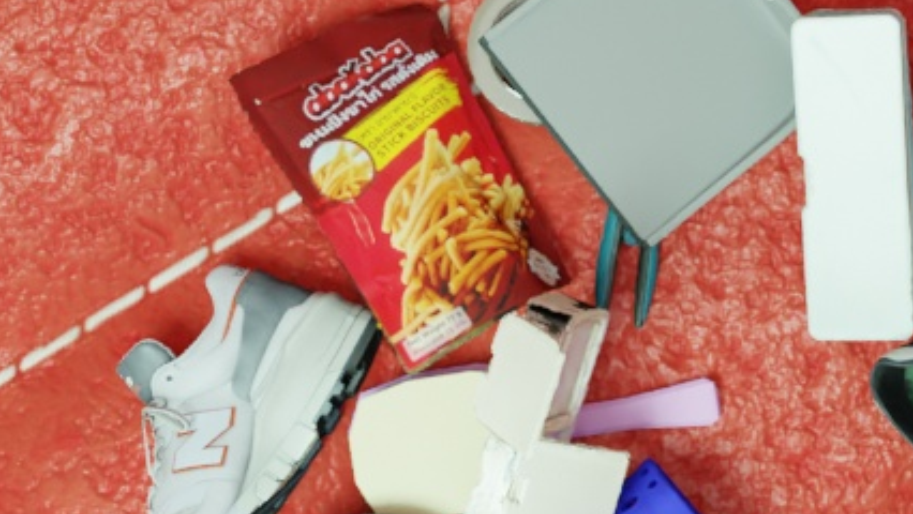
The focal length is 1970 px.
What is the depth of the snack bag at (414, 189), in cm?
119.3
